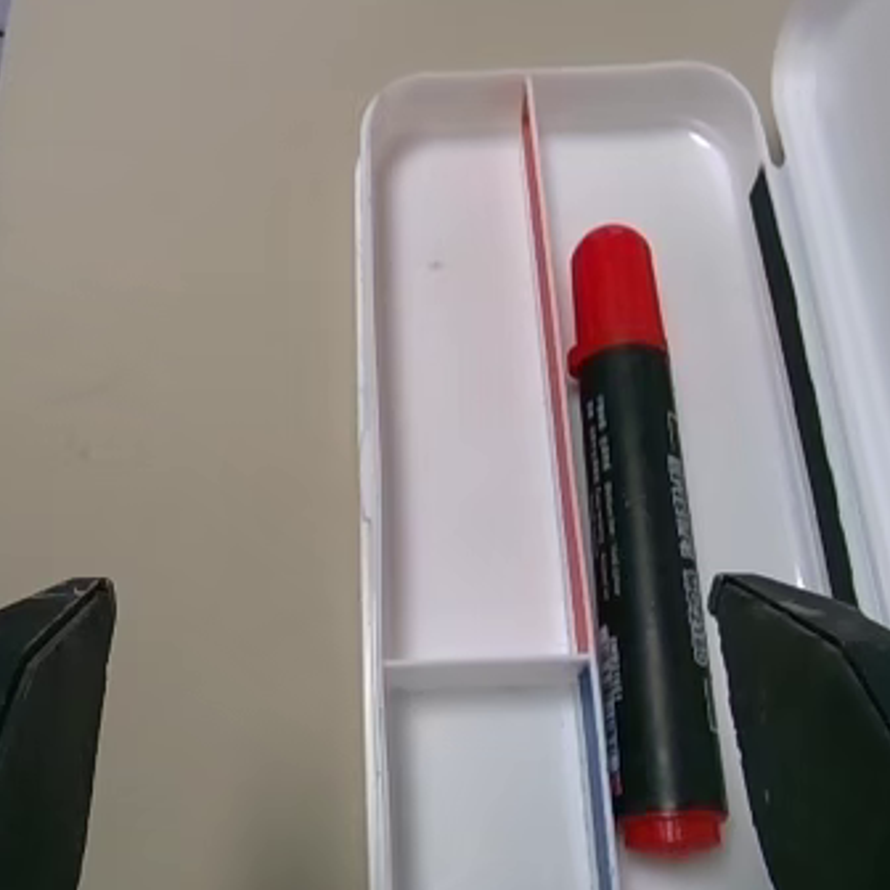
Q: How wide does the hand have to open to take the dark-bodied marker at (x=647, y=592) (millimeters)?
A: 17 mm.
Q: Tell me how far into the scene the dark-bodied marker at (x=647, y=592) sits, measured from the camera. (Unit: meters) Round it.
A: 0.17 m.
